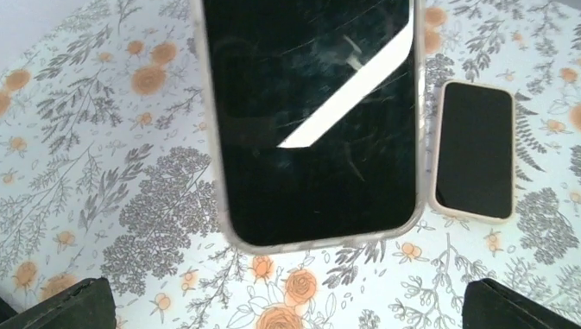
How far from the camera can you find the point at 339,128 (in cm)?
12.5

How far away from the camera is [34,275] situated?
0.339 metres

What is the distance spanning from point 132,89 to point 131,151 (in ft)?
0.265

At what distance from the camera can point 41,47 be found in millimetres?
453

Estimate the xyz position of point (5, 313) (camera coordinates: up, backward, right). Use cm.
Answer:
(-13.2, -32.1, -25.2)

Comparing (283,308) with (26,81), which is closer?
(283,308)

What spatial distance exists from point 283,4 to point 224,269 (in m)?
0.273

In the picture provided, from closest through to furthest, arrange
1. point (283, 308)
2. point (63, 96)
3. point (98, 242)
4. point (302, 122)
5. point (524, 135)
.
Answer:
1. point (302, 122)
2. point (283, 308)
3. point (98, 242)
4. point (524, 135)
5. point (63, 96)

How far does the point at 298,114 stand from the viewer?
0.123 metres

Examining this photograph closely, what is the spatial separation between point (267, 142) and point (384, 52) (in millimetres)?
48

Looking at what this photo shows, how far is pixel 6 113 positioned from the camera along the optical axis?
0.414 m

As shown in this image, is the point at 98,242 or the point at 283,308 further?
the point at 98,242

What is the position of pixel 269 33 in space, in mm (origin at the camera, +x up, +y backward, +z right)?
(41, -117, -7)

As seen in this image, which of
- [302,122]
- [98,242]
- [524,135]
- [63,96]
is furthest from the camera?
[63,96]

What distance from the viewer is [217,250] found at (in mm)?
347

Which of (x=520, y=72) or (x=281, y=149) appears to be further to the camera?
(x=520, y=72)

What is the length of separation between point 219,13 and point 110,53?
39.6 cm

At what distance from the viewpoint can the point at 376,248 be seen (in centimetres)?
34.6

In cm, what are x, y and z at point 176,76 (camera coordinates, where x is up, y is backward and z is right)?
(10.2, -43.1, -13.3)

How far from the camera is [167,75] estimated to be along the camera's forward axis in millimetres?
431

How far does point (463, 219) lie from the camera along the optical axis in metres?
0.356

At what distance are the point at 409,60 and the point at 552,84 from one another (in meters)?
0.391

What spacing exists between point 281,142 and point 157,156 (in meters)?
0.297
